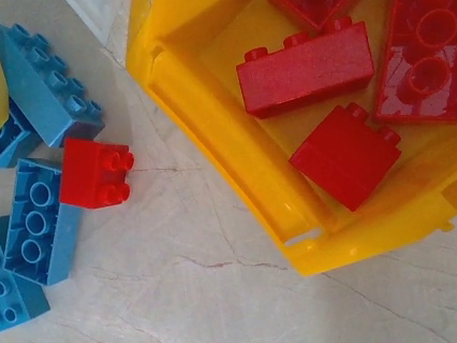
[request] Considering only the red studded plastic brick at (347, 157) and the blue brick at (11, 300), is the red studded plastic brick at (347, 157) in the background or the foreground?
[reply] the foreground
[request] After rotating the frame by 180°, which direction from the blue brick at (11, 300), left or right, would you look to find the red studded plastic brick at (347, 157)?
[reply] left
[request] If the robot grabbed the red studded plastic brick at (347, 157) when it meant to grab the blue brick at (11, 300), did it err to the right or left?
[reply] right
